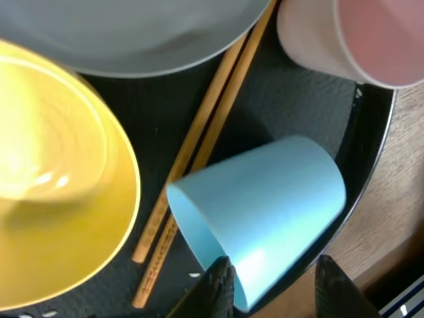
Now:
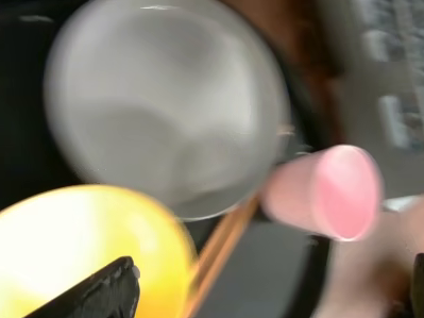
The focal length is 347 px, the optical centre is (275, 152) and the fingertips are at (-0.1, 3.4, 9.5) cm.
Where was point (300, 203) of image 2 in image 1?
[322, 31]
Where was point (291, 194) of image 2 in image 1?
[307, 16]
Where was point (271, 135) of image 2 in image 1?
out of view
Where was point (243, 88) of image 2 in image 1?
out of view
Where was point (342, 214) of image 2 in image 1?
[385, 46]
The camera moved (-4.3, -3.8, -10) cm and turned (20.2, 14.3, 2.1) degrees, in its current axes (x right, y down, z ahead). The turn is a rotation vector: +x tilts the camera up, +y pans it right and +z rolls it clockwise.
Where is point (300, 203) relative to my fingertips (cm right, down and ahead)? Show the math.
In image 1: (322, 31)
Lens distortion: small
Corrected for the turn = (322, 31) rotated by (-20.2, -14.3, -2.1) degrees = (232, 159)
Shift in x = 232 − 300 = -68 px
Pixels from centre = 232 − 275 = -43 px
Depth = (focal length × move right − pixels from centre × move ahead) ÷ shift = (347 × (-4.3) − (-43) × (-10)) ÷ (-68) = (-1492.1 − 430) ÷ (-68) = -1922.1 ÷ (-68) = 28.3 cm
Right of the camera = (x − centre x) × depth ÷ focal length = (300 − 275) × 28.3 ÷ 347 = 2.0 cm
Down from the camera = (y − centre y) × depth ÷ focal length = (203 − 152) × 28.3 ÷ 347 = 4.2 cm
From the fingertips = (right, down, depth) − fingertips = (2.0, 4.2, 28.3) − (-0.1, 3.4, 9.5) = (2.1, 0.8, 18.8) cm
Between the fingers? no
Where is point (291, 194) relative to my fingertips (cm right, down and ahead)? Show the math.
In image 1: (307, 16)
Lens distortion: small
Corrected for the turn = (307, 16) rotated by (-20.2, -14.3, -2.1) degrees = (217, 145)
Shift in x = 217 − 291 = -74 px
Pixels from centre = 217 − 275 = -58 px
Depth = (focal length × move right − pixels from centre × move ahead) ÷ shift = (347 × (-4.3) − (-58) × (-10)) ÷ (-74) = (-1492.1 − 580) ÷ (-74) = -2072.1 ÷ (-74) = 28.0 cm
Right of the camera = (x − centre x) × depth ÷ focal length = (291 − 275) × 28.0 ÷ 347 = 1.3 cm
Down from the camera = (y − centre y) × depth ÷ focal length = (194 − 152) × 28.0 ÷ 347 = 3.4 cm
From the fingertips = (right, down, depth) − fingertips = (1.3, 3.4, 28.0) − (-0.1, 3.4, 9.5) = (1.4, 0.0, 18.5) cm
Between the fingers? no
